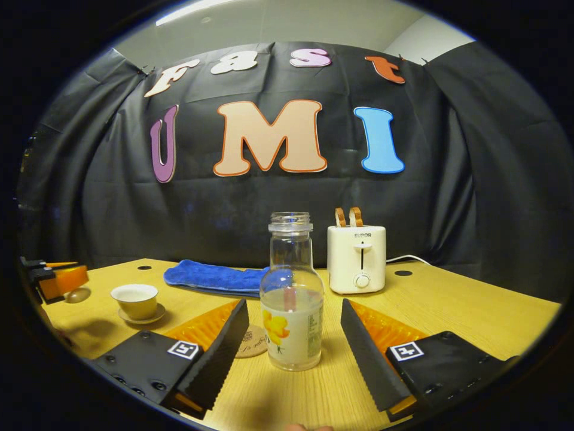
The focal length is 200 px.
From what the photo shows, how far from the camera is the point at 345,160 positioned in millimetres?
577

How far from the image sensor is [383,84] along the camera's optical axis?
0.559 meters

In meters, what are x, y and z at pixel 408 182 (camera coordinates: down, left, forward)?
(-0.135, -0.419, 0.556)

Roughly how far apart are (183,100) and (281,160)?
0.577m

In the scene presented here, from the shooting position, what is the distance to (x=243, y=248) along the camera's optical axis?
62.8 centimetres

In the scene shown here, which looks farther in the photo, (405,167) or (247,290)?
(405,167)

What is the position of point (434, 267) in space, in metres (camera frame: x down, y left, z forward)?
(0.201, -0.497, 0.482)

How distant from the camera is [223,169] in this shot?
1.963ft

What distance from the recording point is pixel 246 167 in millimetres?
592

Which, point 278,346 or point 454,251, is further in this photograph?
point 454,251

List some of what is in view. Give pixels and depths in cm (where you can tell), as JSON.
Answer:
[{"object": "open teacup", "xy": [136, 299]}, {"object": "white toaster", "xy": [357, 258], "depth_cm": 36.7}, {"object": "lid", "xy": [76, 294]}]

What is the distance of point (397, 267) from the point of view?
550 millimetres

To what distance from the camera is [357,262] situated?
36.7 centimetres

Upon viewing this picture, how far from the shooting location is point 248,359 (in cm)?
17.5

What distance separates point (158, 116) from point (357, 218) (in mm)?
963

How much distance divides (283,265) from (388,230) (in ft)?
1.771

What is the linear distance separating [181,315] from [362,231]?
0.408 metres

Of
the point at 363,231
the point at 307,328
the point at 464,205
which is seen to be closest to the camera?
the point at 307,328
